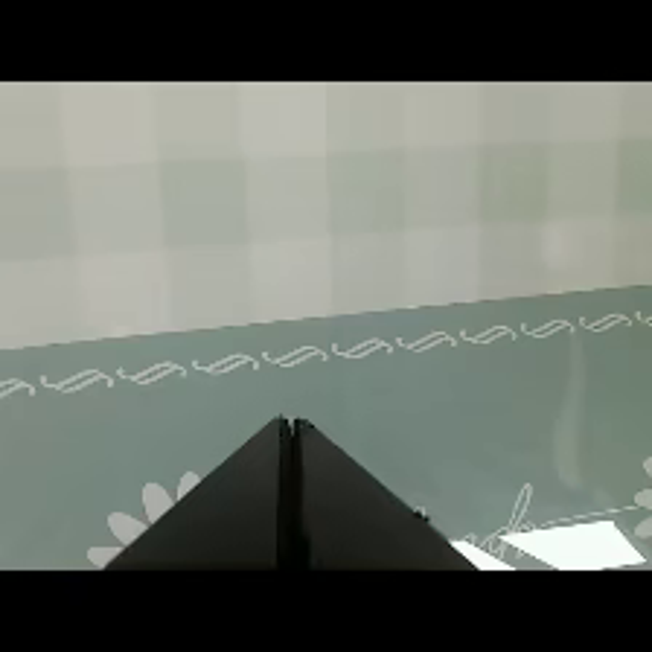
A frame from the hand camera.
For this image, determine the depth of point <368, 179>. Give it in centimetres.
about 33.7 centimetres

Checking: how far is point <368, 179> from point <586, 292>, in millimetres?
about 139 millimetres

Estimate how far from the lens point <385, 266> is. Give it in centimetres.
about 34.8 centimetres

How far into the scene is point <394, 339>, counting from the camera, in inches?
about 14.1 inches

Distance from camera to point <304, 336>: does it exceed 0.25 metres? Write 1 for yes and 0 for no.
1

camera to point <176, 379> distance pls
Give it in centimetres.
about 33.6 centimetres

